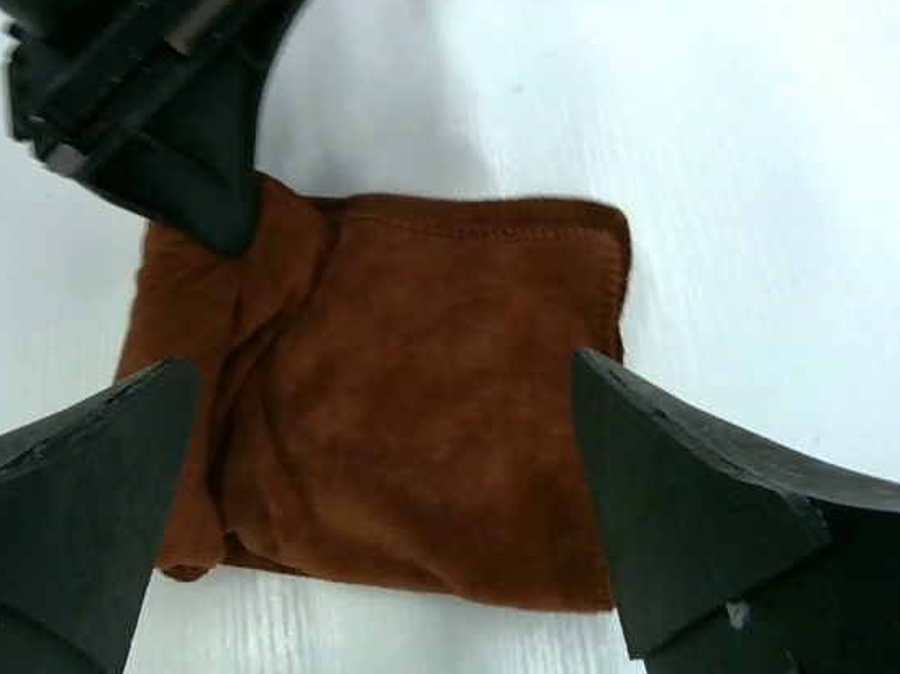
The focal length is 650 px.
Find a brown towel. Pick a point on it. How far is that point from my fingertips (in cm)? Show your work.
Where the fingertips would meet: pixel (380, 369), depth ≈ 14.9 cm
Brown towel: pixel (384, 443), depth ≈ 24.6 cm
Ahead = object depth - fingertip depth = 24.6 - 14.9 = 9.7 cm
Right of the fingertips ≈ -0.2 cm
Down from the fingertips ≈ 4.1 cm
Total distance = √(ahead² + right² + down²) = √(9.7² + (-0.2)² + 4.1²) = 10.5 cm
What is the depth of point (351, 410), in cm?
25.1
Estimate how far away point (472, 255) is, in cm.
26.4
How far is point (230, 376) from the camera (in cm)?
25.0
